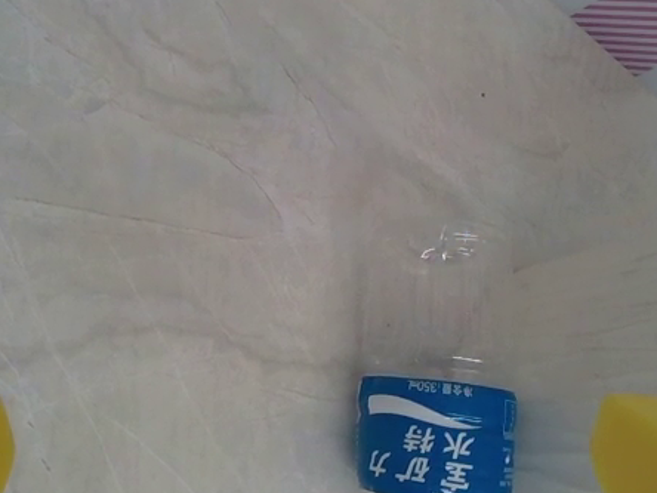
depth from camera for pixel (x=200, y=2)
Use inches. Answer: About 11.1 in from the camera.
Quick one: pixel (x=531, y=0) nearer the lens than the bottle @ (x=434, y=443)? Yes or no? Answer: No
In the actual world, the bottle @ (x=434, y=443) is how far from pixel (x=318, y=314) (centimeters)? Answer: My estimate is 8.0 cm.
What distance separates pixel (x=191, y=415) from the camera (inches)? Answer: It's 9.5 in away.
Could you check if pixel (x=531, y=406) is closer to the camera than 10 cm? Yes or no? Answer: No
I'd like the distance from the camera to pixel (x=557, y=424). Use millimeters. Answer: Approximately 253 mm.
